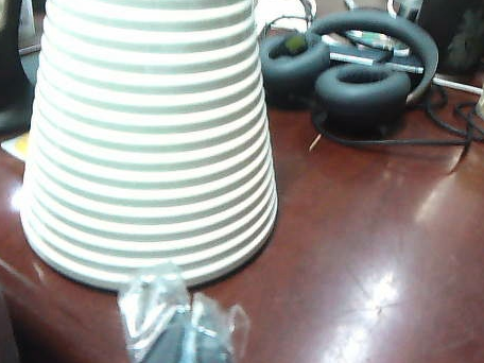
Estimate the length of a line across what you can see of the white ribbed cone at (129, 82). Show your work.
Actual size ≈ 12.4 cm
Opposite edges: (37, 82), (262, 82)
Size in pixels = 262 - 37 = 225 px
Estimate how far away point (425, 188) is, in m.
0.382
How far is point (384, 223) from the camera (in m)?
0.342
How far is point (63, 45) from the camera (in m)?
0.239
